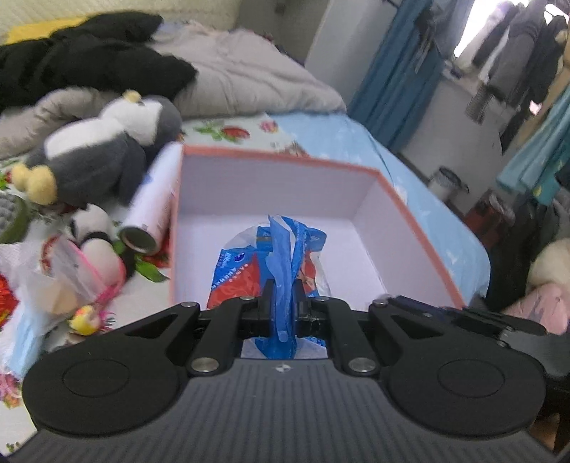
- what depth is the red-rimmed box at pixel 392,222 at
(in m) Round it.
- 0.38 m
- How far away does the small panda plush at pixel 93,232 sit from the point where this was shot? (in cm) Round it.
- 26 cm
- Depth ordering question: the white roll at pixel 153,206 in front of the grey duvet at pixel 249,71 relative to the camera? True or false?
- true
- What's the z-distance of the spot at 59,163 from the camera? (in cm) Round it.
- 24 cm
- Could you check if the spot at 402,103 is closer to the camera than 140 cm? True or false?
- false
